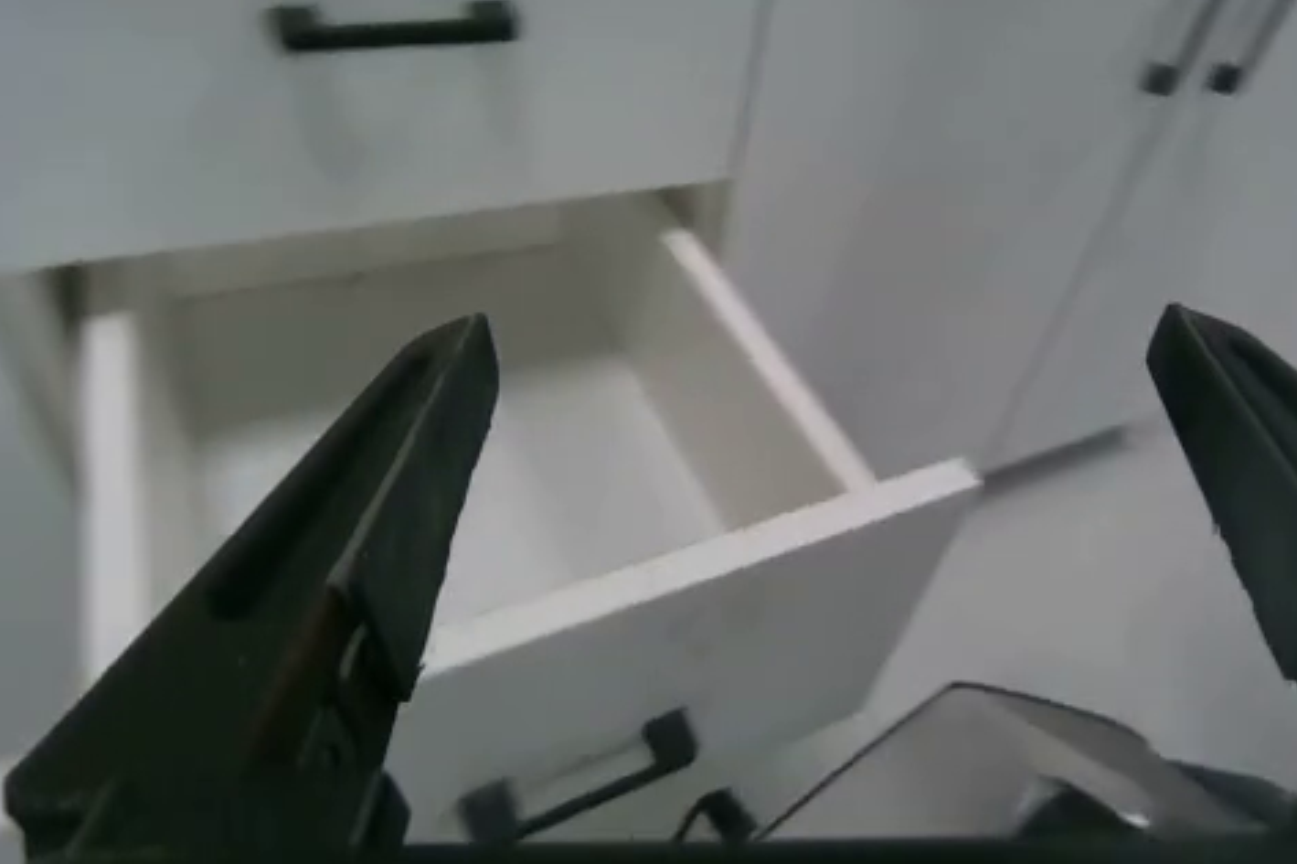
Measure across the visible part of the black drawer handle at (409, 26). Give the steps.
Real size ≈ 10.2 cm
Endpoints: (273, 30), (517, 24)
Size in pixels = √((517 − 273)² + (30 − 24)²) = 244 px
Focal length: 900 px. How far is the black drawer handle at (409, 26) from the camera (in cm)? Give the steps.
Distance from the camera = focal length × real size ÷ size in pixels = 900 × 10.2 ÷ 244 = 37.6 cm
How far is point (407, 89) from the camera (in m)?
0.42
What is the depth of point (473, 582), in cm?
51.2
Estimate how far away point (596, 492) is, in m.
0.58
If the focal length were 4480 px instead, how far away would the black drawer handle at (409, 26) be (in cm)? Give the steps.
Distance from the camera = focal length × real size ÷ size in pixels = 4480 × 10.2 ÷ 244 = 187.3 cm
